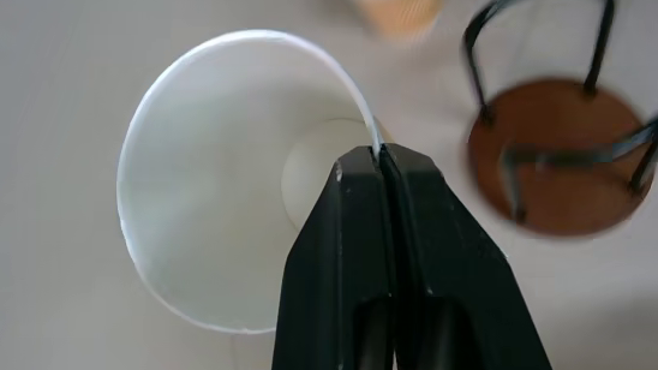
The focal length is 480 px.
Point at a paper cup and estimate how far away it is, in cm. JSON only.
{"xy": [232, 142], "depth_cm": 14.9}
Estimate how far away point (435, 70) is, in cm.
34.5
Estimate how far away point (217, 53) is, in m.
0.118
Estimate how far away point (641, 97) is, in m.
0.284
